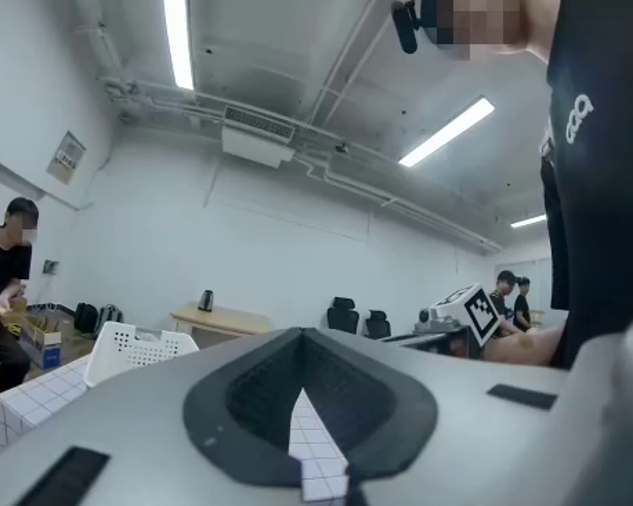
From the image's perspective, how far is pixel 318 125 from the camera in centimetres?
279.0

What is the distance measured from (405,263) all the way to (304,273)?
76.51 inches

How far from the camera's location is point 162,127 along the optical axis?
2.339 m

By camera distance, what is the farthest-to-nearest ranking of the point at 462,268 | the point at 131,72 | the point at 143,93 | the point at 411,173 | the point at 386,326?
the point at 462,268, the point at 411,173, the point at 386,326, the point at 143,93, the point at 131,72

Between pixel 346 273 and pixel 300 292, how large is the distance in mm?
794

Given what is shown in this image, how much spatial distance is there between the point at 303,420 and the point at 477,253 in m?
5.742

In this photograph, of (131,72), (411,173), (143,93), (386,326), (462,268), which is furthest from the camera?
(462,268)

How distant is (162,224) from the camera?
2.389 meters

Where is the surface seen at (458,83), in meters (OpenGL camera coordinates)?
(1.754, 1.938, -1.775)

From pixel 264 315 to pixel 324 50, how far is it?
3269mm

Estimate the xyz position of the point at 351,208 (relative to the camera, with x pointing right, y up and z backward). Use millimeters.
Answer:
(607, 757, -3485)

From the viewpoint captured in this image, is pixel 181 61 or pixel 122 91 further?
pixel 122 91

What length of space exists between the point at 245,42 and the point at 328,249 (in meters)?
2.936

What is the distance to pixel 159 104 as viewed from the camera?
1921mm

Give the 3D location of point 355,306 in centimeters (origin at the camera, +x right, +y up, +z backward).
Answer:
(62.4, -84.4, -328.9)

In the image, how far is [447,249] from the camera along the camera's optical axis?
4.257 metres

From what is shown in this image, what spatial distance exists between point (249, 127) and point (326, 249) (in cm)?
203.8

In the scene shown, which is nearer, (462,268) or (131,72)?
(131,72)

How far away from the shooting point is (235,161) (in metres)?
2.851

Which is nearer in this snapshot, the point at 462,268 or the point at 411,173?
the point at 411,173

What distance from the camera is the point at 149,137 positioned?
2.358 metres

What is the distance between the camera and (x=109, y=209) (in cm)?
208.5

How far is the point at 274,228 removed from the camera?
2964 mm
